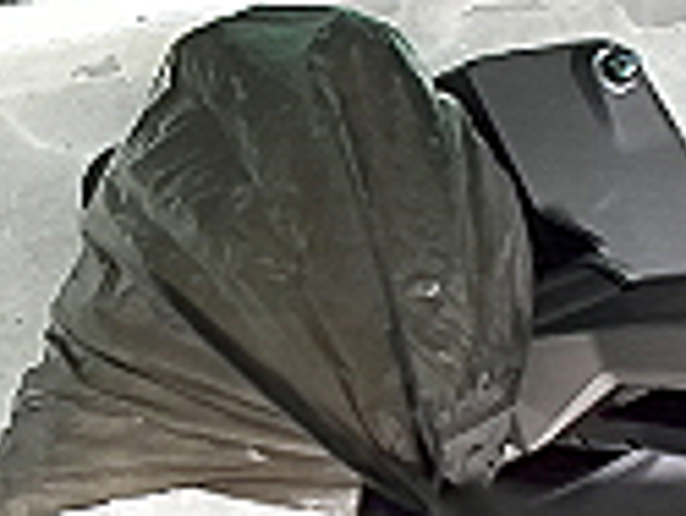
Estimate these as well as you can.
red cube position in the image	Not visible
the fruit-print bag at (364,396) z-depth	Not visible
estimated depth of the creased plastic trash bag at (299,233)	165 mm
